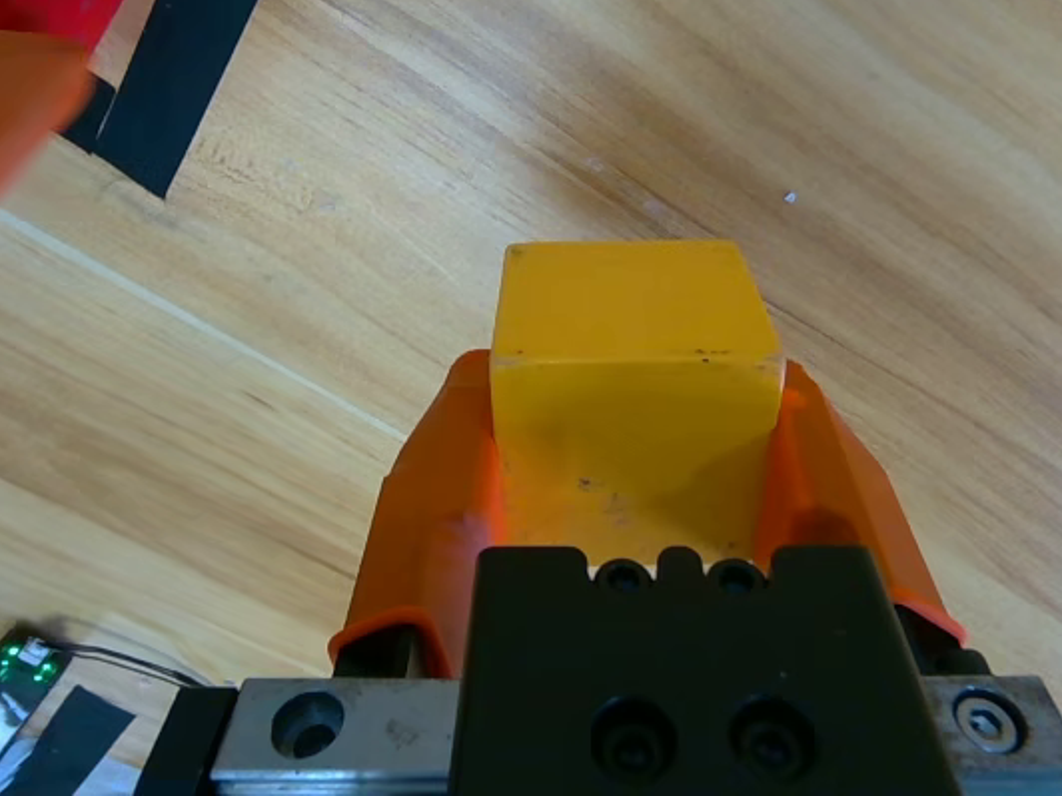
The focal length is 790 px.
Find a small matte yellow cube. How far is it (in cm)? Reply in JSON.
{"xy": [637, 368], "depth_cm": 11.0}
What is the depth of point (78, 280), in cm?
21.4
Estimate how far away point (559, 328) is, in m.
0.116
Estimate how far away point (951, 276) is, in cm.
20.7
